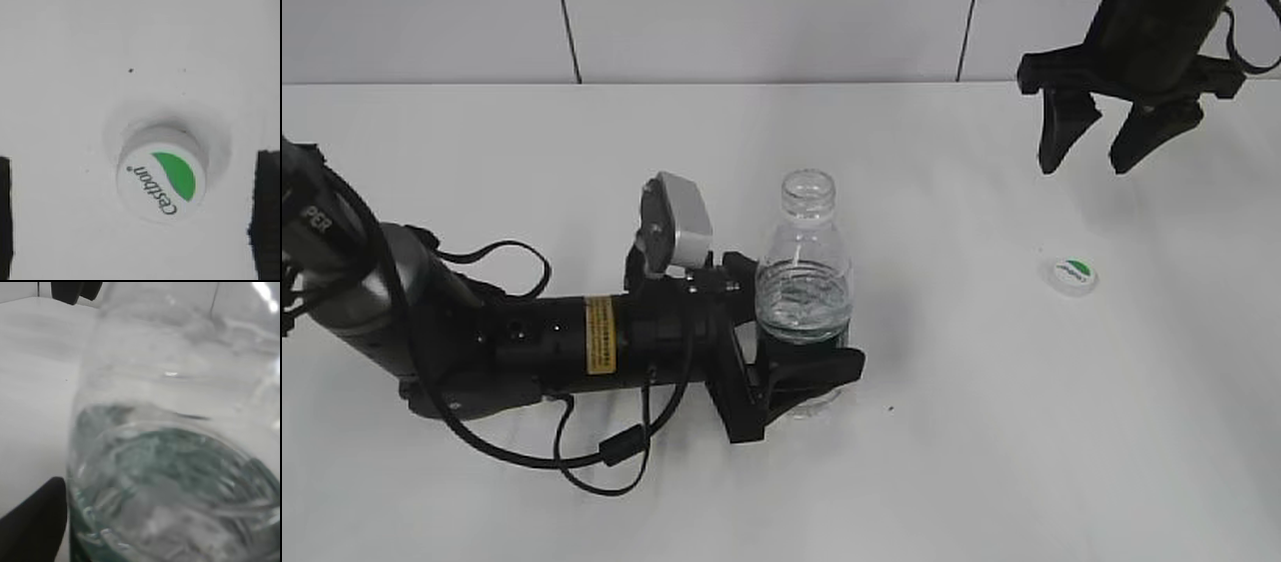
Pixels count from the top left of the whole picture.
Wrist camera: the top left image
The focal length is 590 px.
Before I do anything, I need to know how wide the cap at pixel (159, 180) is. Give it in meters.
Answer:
That'd be about 0.030 meters.
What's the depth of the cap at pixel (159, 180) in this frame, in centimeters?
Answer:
It's about 20.2 centimeters away.
